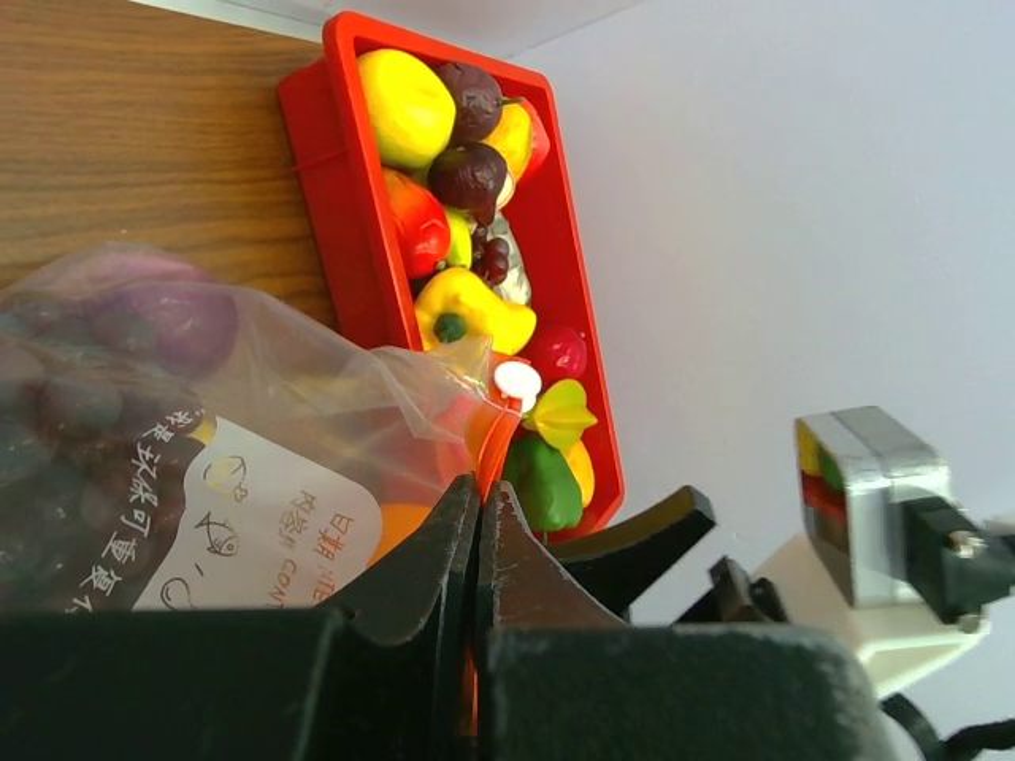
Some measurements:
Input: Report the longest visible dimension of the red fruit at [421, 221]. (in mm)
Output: 63 millimetres
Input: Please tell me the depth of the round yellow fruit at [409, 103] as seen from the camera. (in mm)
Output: 379 millimetres
